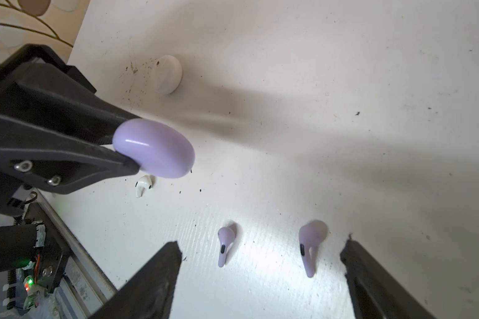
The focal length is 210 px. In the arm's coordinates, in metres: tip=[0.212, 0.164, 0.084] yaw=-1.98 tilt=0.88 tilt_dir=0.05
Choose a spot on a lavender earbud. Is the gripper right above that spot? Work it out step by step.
Lavender earbud: at (310, 244)
Going straight down, the gripper lands at: (302, 234)
Offset right in the picture: about 0.005 m
Offset up in the picture: about -0.006 m
Picture right, in the arm's axes = (cos(yaw), sin(yaw)) = (cos(-1.98), sin(-1.98)) = (-0.398, -0.917)
Picture up, in the arm's axes = (-sin(yaw), cos(yaw)) = (0.917, -0.398)
Move = offset right * picture right + offset up * picture up = 0.005 * (-0.398, -0.917) + (-0.006) * (0.917, -0.398) = (-0.007, -0.002) m
Target = tip + move = (0.212, 0.164) + (-0.007, -0.002) = (0.205, 0.162) m
Length of the move = sqrt((-0.007)^2 + (-0.002)^2) = 0.007 m
Lined up (within 0.02 m)? 0.007 < 0.02, so yes
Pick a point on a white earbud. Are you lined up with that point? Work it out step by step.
White earbud: at (143, 184)
Going straight down, the gripper lands at: (302, 234)
Offset right in the picture: about -0.199 m
Offset up in the picture: about 0.041 m
Picture right, in the arm's axes = (cos(yaw), sin(yaw)) = (cos(-1.98), sin(-1.98)) = (-0.398, -0.917)
Picture up, in the arm's axes = (-sin(yaw), cos(yaw)) = (0.917, -0.398)
Move = offset right * picture right + offset up * picture up = -0.199 * (-0.398, -0.917) + 0.041 * (0.917, -0.398) = (0.117, 0.166) m
Target = tip + move = (0.212, 0.164) + (0.117, 0.166) = (0.329, 0.330) m
Length of the move = sqrt(0.117^2 + 0.166^2) = 0.203 m
Lined up (within 0.02 m)? 0.203 >= 0.02, so no
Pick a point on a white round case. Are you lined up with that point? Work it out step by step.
White round case: at (167, 74)
Going straight down, the gripper lands at: (302, 234)
Offset right in the picture: about -0.163 m
Offset up in the picture: about 0.168 m
Picture right, in the arm's axes = (cos(yaw), sin(yaw)) = (cos(-1.98), sin(-1.98)) = (-0.398, -0.917)
Picture up, in the arm's axes = (-sin(yaw), cos(yaw)) = (0.917, -0.398)
Move = offset right * picture right + offset up * picture up = -0.163 * (-0.398, -0.917) + 0.168 * (0.917, -0.398) = (0.219, 0.083) m
Target = tip + move = (0.212, 0.164) + (0.219, 0.083) = (0.431, 0.247) m
Length of the move = sqrt(0.219^2 + 0.083^2) = 0.234 m
Lined up (within 0.02 m)? 0.234 >= 0.02, so no
